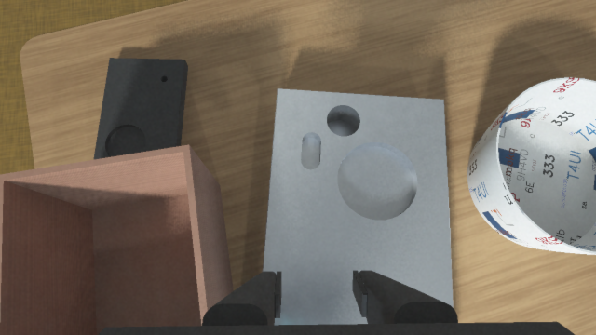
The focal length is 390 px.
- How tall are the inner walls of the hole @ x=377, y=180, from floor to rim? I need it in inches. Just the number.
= 0.3
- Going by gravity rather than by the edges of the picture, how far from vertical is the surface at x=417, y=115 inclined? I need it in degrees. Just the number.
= 90
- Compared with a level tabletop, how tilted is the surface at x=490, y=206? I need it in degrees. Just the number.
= 82
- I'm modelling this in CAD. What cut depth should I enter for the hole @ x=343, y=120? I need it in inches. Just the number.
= 1.0
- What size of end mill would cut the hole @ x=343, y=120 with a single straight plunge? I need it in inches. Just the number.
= 0.9
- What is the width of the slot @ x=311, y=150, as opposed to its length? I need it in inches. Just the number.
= 0.5
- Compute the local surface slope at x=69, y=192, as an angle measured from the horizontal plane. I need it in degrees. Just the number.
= 90
